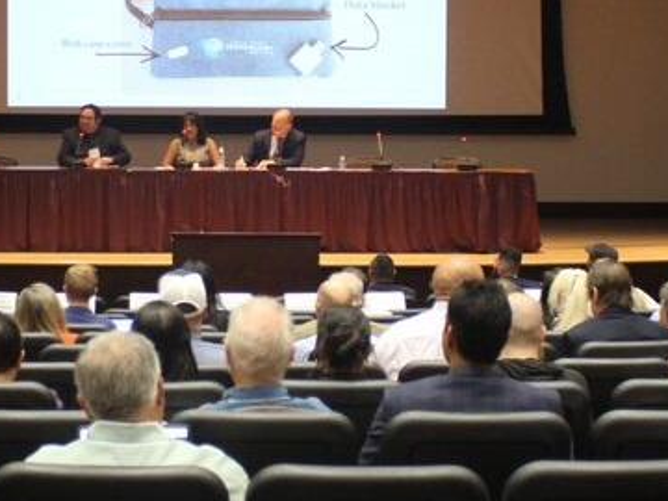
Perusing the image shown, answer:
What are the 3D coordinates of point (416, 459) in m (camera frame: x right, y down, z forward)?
(0.17, 0.43, 3.44)

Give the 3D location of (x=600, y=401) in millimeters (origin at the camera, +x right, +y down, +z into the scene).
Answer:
(777, 443, 4978)

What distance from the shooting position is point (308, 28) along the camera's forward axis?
45.8ft

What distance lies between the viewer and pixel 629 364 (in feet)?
16.6

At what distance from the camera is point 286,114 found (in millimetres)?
11866

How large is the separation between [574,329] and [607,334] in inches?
11.7

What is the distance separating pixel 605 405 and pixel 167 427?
76.1 inches

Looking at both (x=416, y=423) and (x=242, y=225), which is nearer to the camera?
(x=416, y=423)

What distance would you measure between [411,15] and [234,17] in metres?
1.50

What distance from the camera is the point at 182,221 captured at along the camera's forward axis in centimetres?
1137

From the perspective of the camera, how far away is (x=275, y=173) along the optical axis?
1137 centimetres

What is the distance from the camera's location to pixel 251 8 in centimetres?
1388

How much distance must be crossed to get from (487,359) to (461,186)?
7.78 m

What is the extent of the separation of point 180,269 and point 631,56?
26.8 ft

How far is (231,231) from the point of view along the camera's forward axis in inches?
451

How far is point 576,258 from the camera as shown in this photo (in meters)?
11.2

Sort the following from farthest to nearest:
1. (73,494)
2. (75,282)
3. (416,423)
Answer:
(75,282), (416,423), (73,494)

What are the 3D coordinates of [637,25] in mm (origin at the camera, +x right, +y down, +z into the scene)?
(2689, -2011, 15077)

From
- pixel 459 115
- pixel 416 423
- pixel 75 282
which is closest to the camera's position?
pixel 416 423

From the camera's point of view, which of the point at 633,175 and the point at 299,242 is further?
the point at 633,175

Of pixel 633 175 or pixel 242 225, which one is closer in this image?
pixel 242 225

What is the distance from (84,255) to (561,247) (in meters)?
3.43

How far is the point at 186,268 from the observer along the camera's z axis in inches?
310
